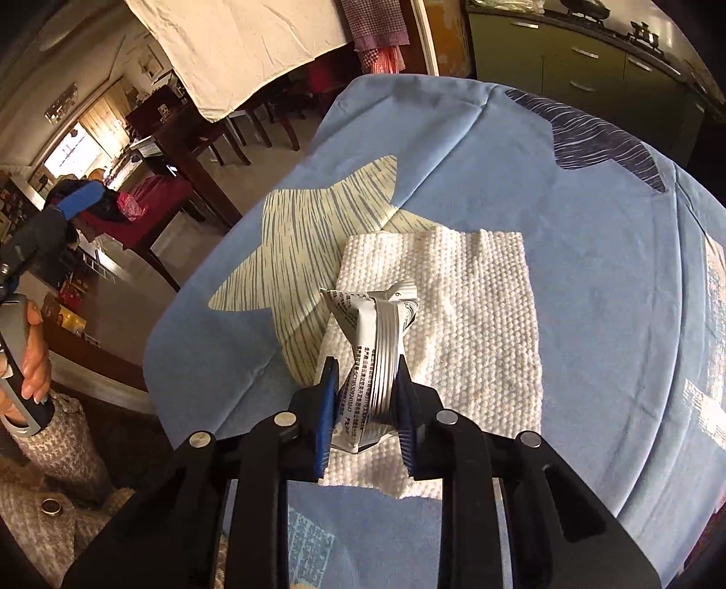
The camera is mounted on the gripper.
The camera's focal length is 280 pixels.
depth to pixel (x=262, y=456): 61 millimeters
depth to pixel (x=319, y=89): 1153 millimeters
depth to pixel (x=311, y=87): 1122 millimeters
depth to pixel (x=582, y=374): 126 millimeters
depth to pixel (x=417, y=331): 168 millimeters
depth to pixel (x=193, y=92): 513 millimeters
